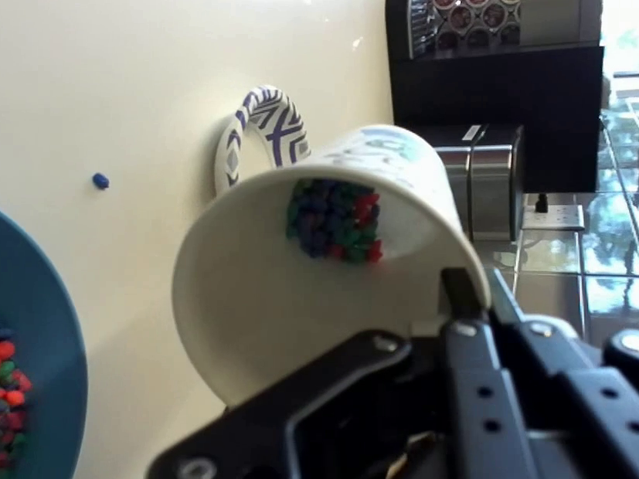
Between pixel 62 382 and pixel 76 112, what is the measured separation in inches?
6.04

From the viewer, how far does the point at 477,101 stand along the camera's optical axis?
83.7 centimetres

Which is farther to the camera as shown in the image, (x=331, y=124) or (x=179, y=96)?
(x=331, y=124)

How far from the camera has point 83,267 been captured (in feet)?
1.078

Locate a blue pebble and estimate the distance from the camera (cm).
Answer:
(101, 180), 33.8 cm

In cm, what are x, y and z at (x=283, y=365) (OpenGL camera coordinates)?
(-1.2, -4.1, -18.7)

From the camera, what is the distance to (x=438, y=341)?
12.7 centimetres

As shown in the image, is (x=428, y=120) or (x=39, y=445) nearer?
(x=39, y=445)

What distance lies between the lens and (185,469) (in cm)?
8.7

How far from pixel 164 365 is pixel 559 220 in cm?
86.4

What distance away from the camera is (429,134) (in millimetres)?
732

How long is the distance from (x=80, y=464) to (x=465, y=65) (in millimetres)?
718

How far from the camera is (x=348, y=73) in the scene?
710 millimetres

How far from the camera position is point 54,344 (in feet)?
0.799

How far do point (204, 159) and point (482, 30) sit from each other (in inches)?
25.85

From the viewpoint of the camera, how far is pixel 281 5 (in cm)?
54.1

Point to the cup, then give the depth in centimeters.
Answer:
(251,273), 18.8 centimeters

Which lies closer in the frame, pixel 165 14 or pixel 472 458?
pixel 472 458

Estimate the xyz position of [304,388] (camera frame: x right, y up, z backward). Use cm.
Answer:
(-0.3, -2.8, -10.7)

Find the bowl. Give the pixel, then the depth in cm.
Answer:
[61,343], 24.3 cm
